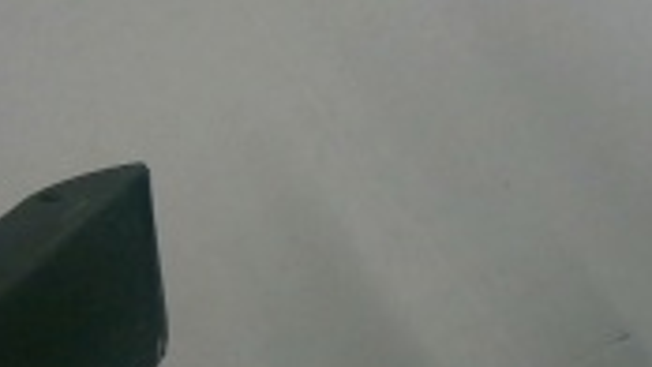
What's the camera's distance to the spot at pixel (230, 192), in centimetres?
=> 15.6 centimetres.
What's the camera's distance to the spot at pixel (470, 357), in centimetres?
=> 13.7 centimetres.
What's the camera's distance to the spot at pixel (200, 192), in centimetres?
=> 15.7 centimetres.
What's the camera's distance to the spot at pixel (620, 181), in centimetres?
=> 14.4 centimetres.
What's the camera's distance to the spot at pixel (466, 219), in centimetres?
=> 14.6 centimetres.
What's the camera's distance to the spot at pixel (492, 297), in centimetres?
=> 14.0 centimetres.
